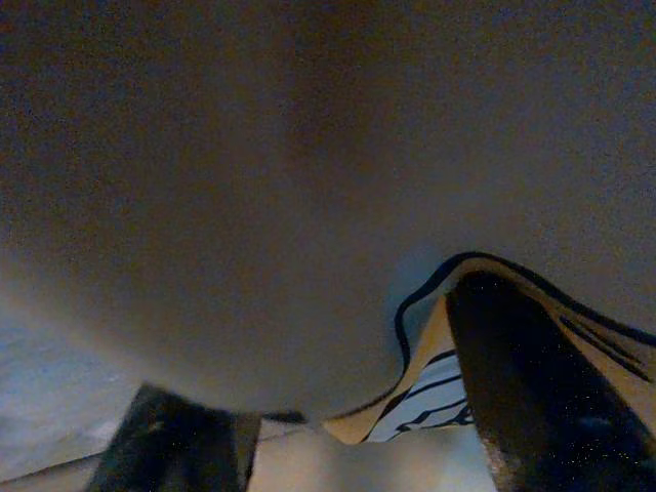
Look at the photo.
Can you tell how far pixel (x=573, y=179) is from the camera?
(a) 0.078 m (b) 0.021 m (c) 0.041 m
a
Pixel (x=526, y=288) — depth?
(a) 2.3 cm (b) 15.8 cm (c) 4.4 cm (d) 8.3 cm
d
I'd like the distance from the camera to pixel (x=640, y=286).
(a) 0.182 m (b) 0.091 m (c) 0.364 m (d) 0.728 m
b
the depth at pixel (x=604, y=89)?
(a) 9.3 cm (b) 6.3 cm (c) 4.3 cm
b
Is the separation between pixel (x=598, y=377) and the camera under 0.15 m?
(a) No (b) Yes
b
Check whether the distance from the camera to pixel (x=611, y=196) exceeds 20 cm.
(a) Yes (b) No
b
